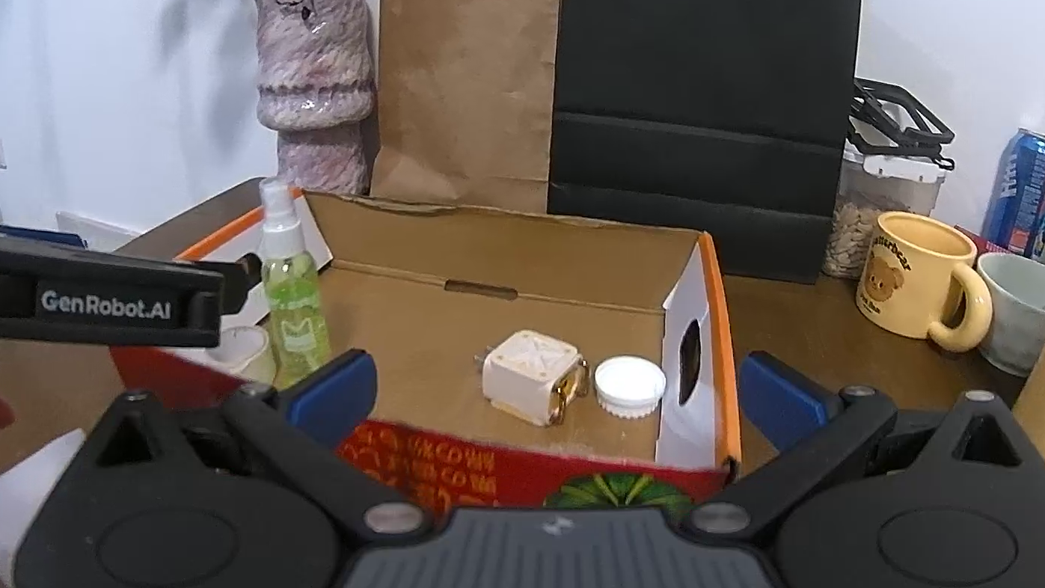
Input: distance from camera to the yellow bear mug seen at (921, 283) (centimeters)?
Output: I'd say 37.0 cm.
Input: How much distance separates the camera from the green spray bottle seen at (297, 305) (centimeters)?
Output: The depth is 27.9 cm.
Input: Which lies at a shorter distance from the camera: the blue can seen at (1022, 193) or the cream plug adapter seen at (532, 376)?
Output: It's the cream plug adapter.
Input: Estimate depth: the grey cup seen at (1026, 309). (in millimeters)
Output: Maybe 300 mm.
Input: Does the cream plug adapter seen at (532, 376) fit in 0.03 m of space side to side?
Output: nope
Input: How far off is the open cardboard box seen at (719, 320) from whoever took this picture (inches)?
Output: That's 10.8 in.
